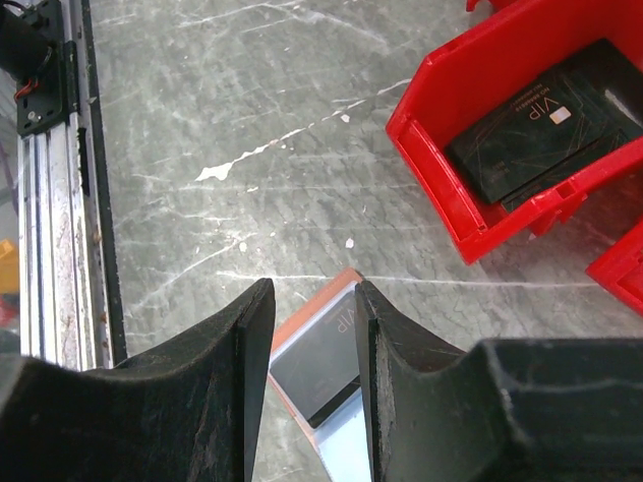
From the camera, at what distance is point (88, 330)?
0.379 m

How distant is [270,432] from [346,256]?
0.474 ft

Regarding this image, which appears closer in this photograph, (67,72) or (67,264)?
(67,264)

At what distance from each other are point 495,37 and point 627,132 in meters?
0.109

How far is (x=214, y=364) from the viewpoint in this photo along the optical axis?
0.252 ft

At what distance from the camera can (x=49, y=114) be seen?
0.471 metres

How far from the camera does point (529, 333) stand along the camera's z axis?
0.260 metres

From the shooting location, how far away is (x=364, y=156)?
33.2cm

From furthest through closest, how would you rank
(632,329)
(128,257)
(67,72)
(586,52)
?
(67,72) → (128,257) → (586,52) → (632,329)

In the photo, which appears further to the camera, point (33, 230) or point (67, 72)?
point (67, 72)

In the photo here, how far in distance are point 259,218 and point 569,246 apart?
0.780 ft

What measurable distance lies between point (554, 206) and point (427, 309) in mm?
115

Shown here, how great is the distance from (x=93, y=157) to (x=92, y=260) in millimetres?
120

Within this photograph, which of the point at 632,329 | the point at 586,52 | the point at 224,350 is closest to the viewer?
the point at 224,350

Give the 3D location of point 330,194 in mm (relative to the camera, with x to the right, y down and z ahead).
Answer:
(7, -39, 333)

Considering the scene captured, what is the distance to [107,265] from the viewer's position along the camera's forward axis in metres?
0.395

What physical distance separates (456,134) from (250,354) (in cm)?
25.7

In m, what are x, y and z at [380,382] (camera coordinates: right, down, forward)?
(0.012, 0.030, 0.083)

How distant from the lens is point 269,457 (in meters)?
0.295

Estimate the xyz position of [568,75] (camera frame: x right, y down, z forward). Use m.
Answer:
(0.174, -0.117, 0.276)

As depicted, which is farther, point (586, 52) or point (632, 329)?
point (586, 52)

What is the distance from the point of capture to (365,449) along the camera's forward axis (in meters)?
0.259

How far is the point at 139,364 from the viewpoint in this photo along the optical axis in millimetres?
75
